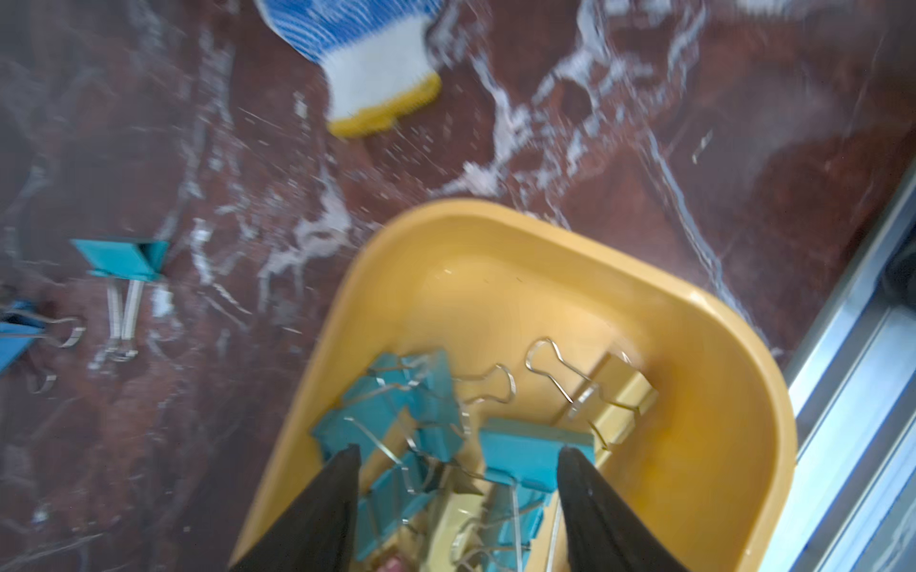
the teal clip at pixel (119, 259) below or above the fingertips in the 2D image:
above
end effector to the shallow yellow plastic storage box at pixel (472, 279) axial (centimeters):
10
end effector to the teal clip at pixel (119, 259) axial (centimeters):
13
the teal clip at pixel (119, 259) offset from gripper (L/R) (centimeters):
22 left
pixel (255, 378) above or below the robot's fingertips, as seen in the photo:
above
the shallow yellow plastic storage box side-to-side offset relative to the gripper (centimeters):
1 right
